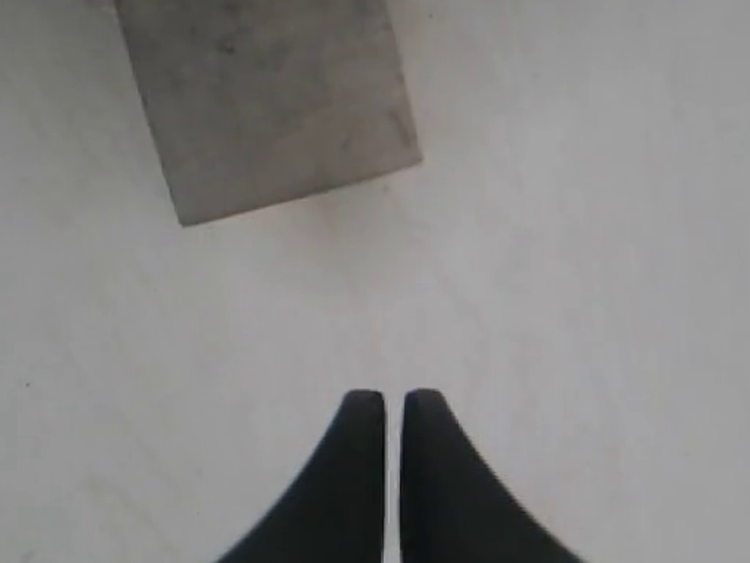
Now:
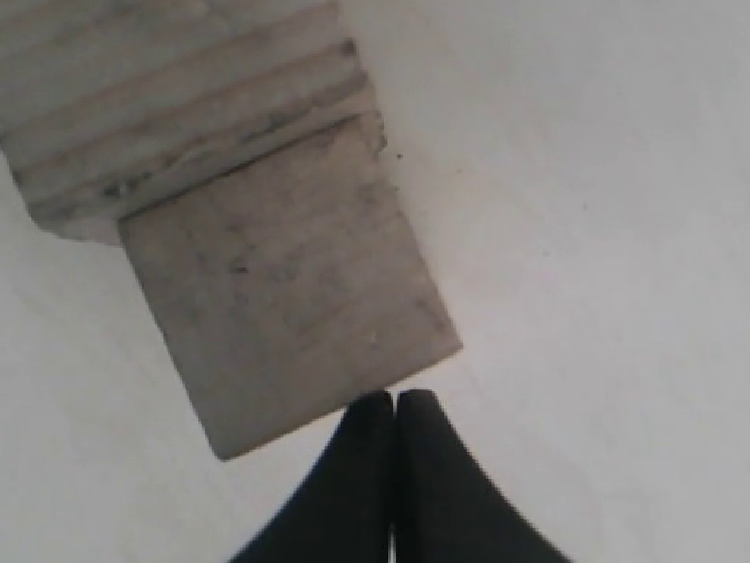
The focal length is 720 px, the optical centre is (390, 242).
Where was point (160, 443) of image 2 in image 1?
[98, 224]
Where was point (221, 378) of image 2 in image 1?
[195, 149]
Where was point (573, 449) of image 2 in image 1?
[481, 291]
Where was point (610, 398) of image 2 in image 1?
[522, 252]
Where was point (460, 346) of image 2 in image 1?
[420, 160]
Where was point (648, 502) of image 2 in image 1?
[534, 345]
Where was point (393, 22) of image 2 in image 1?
out of view
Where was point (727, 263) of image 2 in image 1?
[647, 152]
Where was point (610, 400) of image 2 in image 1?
[521, 255]
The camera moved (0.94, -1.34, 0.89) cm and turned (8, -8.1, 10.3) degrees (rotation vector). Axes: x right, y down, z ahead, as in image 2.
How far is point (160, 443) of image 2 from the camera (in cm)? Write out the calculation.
In image 1: (98, 224)
Lens distortion: small
With the camera's turn undone = (98, 224) rotated by (-8, 8.1, -10.3) degrees = (218, 365)
Parallax in y = 365 - 443 = -78 px
Pixels from centre = 365 - 242 = 123 px
Depth = (focal length × move down - pixels from centre × move ahead) / parallax = (720 × (-1.34) - 123 × 0.89) / (-78) = (-964.8 - 109.47) / (-78) = -1074.27 / (-78) = 13.8 cm
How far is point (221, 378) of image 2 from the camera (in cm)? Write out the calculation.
In image 1: (195, 149)
Lens distortion: small
With the camera's turn undone = (195, 149) rotated by (-8, 8.1, -10.3) degrees = (297, 277)
Parallax in y = 277 - 378 = -101 px
Pixels from centre = 277 - 242 = 35 px
Depth = (focal length × move down - pixels from centre × move ahead) / parallax = (720 × (-1.34) - 35 × 0.89) / (-101) = (-964.8 - 31.15) / (-101) = -995.95 / (-101) = 9.9 cm
